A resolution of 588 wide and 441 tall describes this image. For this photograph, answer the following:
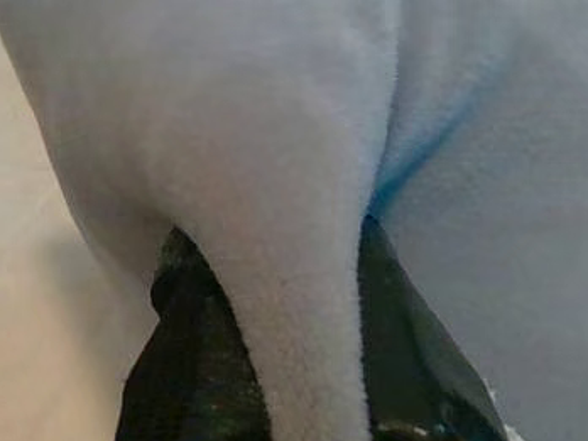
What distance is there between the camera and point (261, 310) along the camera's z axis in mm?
65

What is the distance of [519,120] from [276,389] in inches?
2.50

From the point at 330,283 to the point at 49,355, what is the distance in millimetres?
290

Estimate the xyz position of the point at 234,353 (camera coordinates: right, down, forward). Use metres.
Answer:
(-0.006, 0.012, 0.064)

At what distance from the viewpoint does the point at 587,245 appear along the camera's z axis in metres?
0.101

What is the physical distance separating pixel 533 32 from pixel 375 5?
0.029m

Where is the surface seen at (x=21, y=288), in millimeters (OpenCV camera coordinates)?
(-146, 36, 359)

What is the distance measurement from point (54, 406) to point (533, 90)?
261 millimetres

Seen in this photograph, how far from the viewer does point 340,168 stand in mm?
72

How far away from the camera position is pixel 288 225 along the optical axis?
6.8cm

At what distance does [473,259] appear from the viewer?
3.98 inches

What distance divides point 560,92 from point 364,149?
0.046 meters

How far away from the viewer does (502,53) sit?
0.107 meters

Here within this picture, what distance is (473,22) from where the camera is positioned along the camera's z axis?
10.7 centimetres

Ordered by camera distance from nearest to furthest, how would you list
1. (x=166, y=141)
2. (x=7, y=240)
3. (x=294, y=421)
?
(x=294, y=421), (x=166, y=141), (x=7, y=240)

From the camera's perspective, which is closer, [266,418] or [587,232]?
[266,418]

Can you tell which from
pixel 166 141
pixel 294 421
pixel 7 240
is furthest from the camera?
pixel 7 240

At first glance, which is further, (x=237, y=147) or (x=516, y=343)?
(x=516, y=343)

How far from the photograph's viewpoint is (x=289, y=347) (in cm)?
6.3

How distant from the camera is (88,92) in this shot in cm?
11.4

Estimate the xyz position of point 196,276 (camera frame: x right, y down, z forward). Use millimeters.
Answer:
(-10, 6, 69)

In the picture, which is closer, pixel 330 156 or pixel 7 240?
pixel 330 156

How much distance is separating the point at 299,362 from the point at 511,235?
0.051 m
